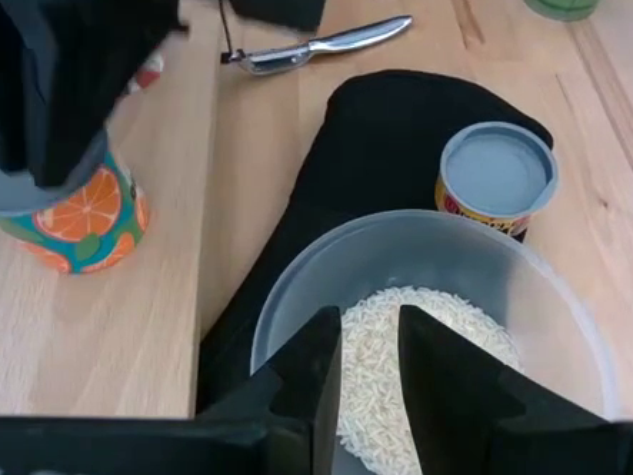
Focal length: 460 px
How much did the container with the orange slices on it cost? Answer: I can't tell its price from a photo.
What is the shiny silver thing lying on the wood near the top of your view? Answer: A metal utensil, probably a peeler
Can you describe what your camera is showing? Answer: A translucent bowl of white rice sits on a wooden surface with a black cloth item, some containers with grey tops and a metal peeler-like utensil around it, and dark gripper parts in the foreground.
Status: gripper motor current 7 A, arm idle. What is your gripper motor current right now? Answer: My gripper motor current is 7 A.
Depth estimate for the surface at 97,10, please. A rough figure will do. Answer: Its depth is about 0.14 m.
